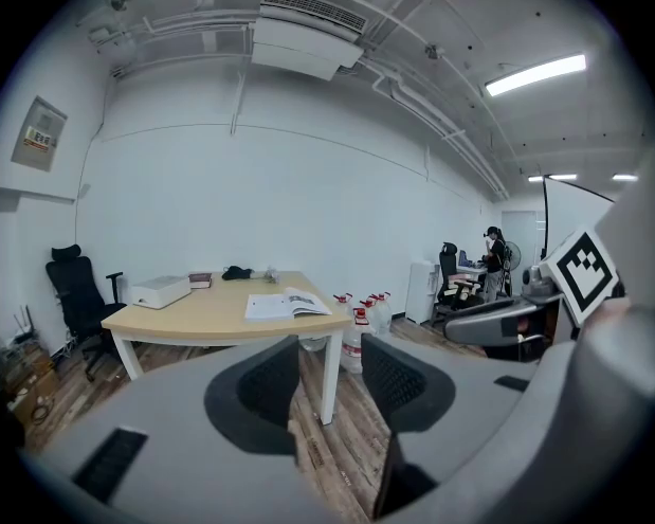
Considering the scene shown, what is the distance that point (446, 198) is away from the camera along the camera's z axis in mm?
2327

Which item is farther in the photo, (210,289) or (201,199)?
(201,199)

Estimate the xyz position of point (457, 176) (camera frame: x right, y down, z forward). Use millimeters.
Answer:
(2668, -1744, 2480)

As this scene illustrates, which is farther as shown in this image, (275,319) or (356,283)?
(356,283)

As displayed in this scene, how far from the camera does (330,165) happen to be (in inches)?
58.65

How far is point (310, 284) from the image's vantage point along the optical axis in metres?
1.089

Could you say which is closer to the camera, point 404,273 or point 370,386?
point 370,386

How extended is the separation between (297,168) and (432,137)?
264.2 cm

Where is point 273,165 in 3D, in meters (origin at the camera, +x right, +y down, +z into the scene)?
(-0.495, -0.883, 1.283)

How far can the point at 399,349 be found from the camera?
0.082 metres

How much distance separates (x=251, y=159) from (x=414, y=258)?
7.569 feet

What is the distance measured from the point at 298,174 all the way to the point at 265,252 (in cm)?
80.4

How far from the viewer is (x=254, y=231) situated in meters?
1.308

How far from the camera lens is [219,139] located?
1.052 m

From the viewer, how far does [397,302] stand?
2088 mm

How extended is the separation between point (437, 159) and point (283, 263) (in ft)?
9.999

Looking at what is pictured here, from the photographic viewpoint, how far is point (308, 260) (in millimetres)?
1529
